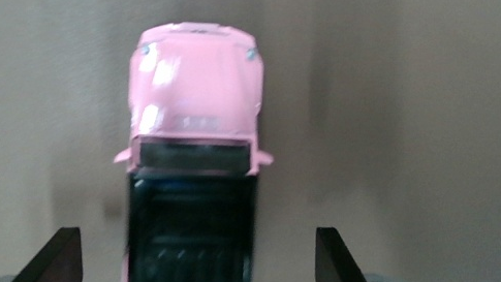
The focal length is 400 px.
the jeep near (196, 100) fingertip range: 60 mm
